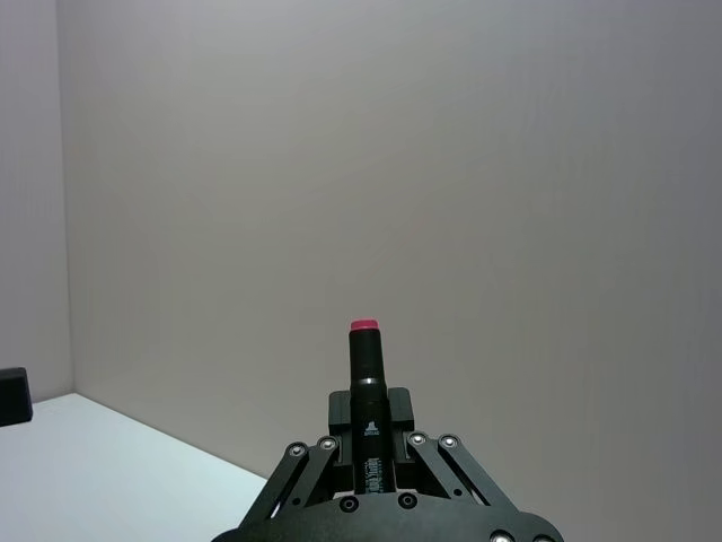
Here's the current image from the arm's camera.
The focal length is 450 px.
Operator: Tell me the distance between the camera and the surface at <44, 32>. In cm, please. Roughly is fine.
Robot: 58 centimeters
Operator: Compare the red end cap located at <364, 325> with the surface at <287, 490>: which one is closer to the camera?
Robot: the surface at <287, 490>
Operator: Looking at this photo, what's the depth of the surface at <398, 52>, in cm? Roughly is fine.
Robot: 40 centimeters
Operator: Is the surface at <397, 255> further back in the scene than the surface at <526, 45>?
Robot: yes
Operator: Depth of the surface at <70, 364> from the viewer, in cm? Roughly is fine.
Robot: 69 centimeters
Operator: Next, the distance between the surface at <287, 490> and the red end cap located at <364, 325>. In cm, please. Roughly is fine.
Robot: 6 centimeters
Operator: Tell me the distance between the camera and the surface at <219, 465>. In cm, please. Roughly is fine.
Robot: 56 centimeters
